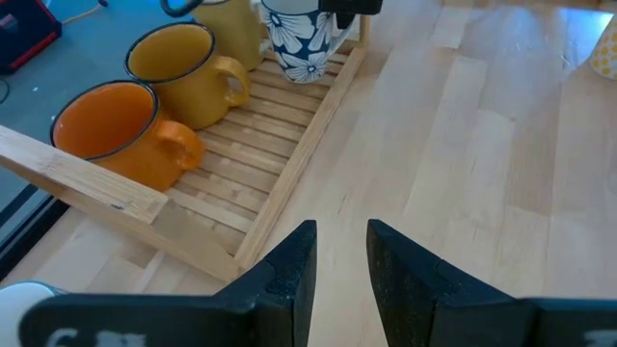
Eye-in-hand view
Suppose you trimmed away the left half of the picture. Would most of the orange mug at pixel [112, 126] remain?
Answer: no
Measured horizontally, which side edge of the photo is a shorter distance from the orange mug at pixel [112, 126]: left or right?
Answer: left
